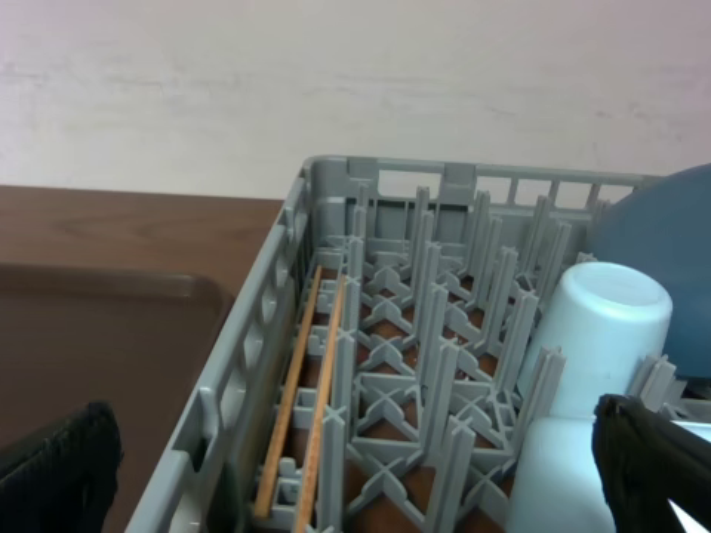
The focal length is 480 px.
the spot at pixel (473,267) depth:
45.6 centimeters.
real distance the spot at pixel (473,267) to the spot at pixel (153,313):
28.8 centimeters.
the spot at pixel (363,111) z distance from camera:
55.6 centimeters.
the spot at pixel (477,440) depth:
29.7 centimeters.
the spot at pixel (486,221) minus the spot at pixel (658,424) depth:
34.9 centimeters.
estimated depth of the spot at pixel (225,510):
22.1 centimeters.
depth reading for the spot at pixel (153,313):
39.8 centimeters.
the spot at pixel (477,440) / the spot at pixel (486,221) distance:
20.3 centimeters.
